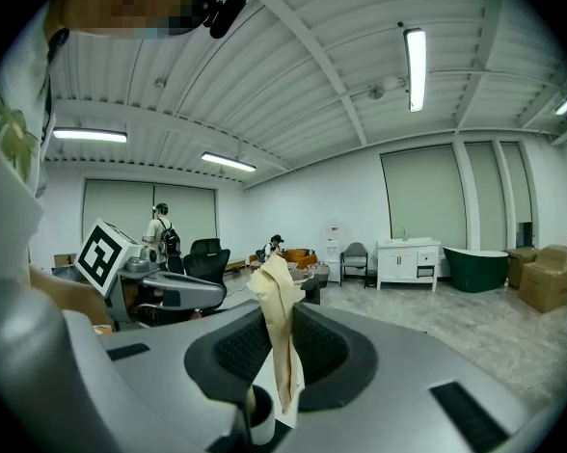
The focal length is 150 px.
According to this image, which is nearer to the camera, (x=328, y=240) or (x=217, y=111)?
(x=217, y=111)

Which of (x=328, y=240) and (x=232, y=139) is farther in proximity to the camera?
(x=328, y=240)

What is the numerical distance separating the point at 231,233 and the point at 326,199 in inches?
123.82

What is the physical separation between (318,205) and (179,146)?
3415 mm

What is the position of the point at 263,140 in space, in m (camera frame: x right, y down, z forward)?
(-0.407, -1.792, 2.778)

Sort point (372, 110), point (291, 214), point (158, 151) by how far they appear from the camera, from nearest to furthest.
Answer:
point (372, 110)
point (158, 151)
point (291, 214)

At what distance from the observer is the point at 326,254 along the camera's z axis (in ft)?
10.099

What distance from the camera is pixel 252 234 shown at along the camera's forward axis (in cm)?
495.9

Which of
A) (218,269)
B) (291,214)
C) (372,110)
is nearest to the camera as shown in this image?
(218,269)

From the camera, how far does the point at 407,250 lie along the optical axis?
6.532ft

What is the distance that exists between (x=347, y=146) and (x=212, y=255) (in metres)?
3.345

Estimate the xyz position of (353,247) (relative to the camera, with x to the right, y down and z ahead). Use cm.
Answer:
(150.7, 44.2, 296.1)

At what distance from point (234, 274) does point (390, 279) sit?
401.1cm

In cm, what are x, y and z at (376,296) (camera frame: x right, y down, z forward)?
(156.8, 116.8, 207.4)

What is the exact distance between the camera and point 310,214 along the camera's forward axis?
3.691 meters

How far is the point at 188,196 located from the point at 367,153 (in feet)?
15.795

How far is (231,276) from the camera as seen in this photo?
13.299 feet

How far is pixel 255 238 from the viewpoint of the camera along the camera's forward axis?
487.6 centimetres

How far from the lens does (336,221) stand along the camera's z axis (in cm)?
323.3

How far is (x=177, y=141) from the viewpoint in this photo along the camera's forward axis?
227.5 cm

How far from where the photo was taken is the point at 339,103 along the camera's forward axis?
182.0cm

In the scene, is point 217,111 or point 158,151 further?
point 158,151

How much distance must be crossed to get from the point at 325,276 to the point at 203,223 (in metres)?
3.705
